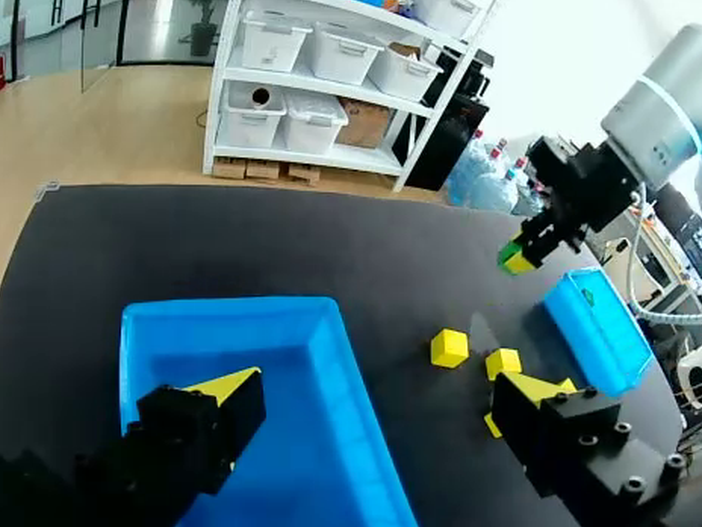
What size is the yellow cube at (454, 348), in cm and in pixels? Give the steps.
Real span: about 4.2 cm
Endpoints: (430, 348), (468, 348)
Span in the image = 468 - 430 = 38 px
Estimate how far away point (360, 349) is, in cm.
31.4
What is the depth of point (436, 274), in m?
0.433
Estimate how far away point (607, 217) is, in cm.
26.8
